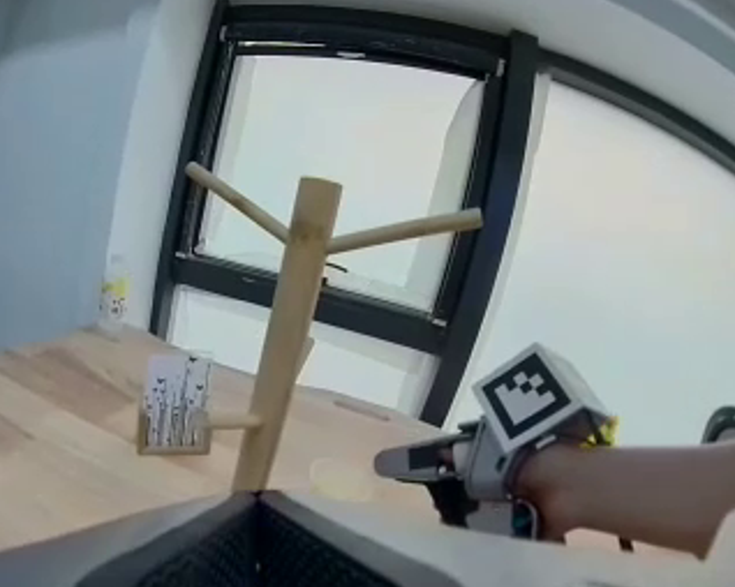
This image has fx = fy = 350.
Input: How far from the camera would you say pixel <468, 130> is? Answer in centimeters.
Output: 100.4 centimeters.
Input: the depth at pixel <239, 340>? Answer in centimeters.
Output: It's 106.6 centimeters away.
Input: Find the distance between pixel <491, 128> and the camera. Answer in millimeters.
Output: 955 millimeters.
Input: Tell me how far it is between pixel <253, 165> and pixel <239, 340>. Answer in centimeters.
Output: ~57.4 centimeters
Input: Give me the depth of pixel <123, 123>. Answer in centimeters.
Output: About 66.3 centimeters.
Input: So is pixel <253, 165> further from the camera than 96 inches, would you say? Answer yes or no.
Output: No.
